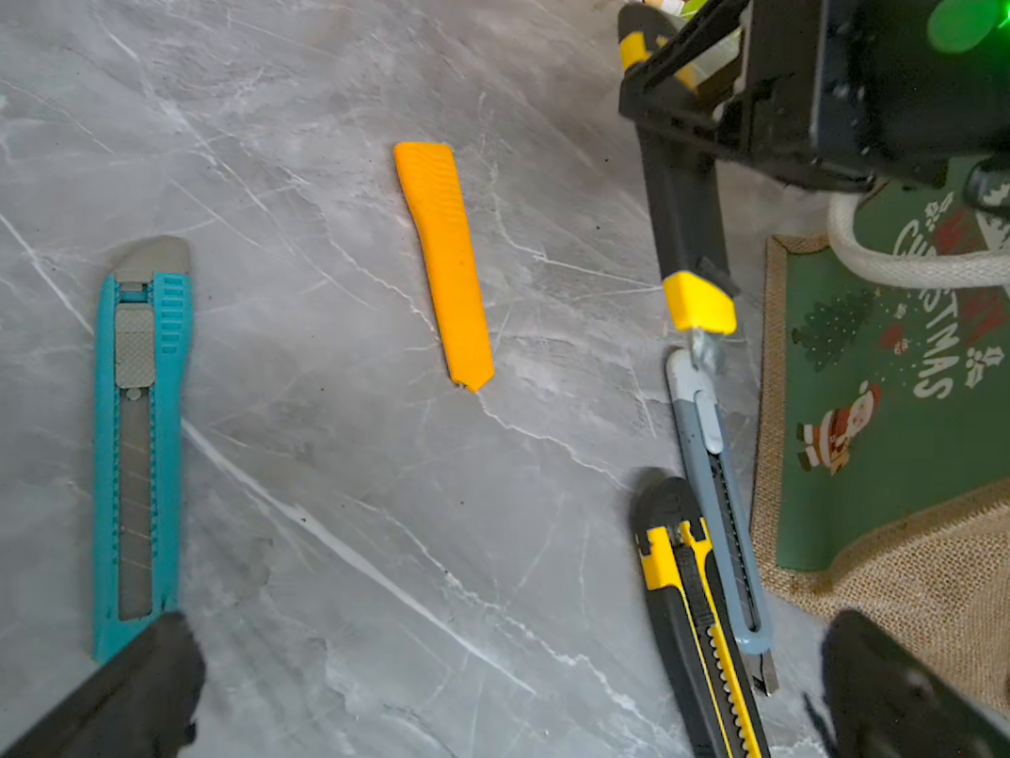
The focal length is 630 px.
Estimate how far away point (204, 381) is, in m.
0.27
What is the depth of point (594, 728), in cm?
26.3
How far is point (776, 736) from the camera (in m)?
0.29
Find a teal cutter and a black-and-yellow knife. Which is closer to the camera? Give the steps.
Teal cutter: pixel (144, 309), depth ≈ 25.8 cm
Black-and-yellow knife: pixel (690, 622), depth ≈ 28.6 cm
Compare the depths: 25.8 < 28.6
Answer: teal cutter
